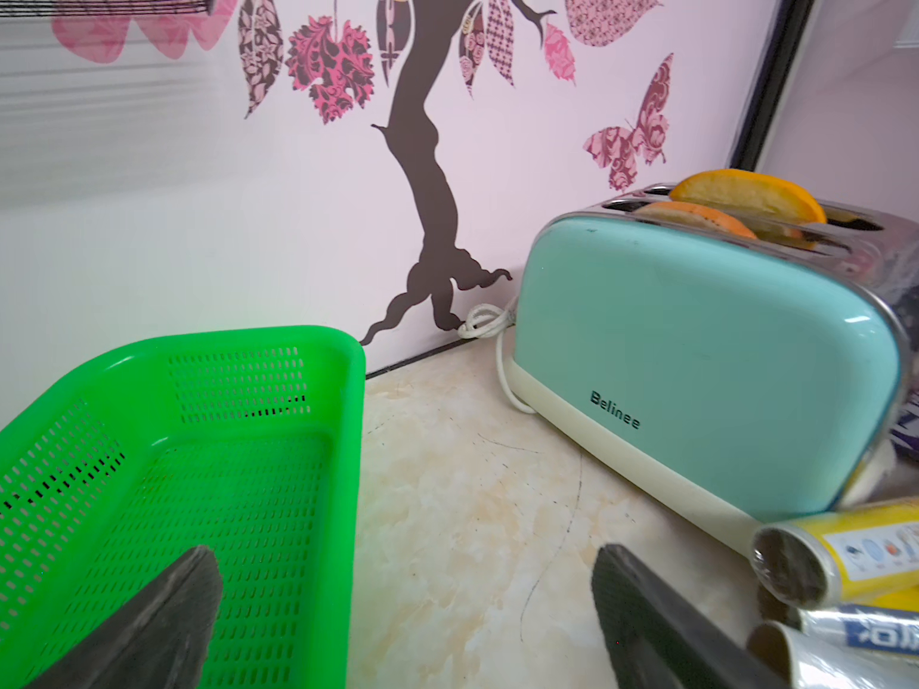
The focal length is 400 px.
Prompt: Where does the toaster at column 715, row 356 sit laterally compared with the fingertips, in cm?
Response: 20.1 centimeters to the right

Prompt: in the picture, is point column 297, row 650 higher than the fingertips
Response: no

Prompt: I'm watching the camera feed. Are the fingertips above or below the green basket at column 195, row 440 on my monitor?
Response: below

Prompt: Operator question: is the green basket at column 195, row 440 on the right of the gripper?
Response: no

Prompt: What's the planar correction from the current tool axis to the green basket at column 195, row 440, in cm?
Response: 20.5 centimeters to the left; 17.3 centimeters down

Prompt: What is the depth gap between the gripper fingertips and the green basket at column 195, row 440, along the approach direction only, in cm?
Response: 25.3 centimeters

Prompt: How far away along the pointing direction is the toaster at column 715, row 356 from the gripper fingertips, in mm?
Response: 162 millimeters

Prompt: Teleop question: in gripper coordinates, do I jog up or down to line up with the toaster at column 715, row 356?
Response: down

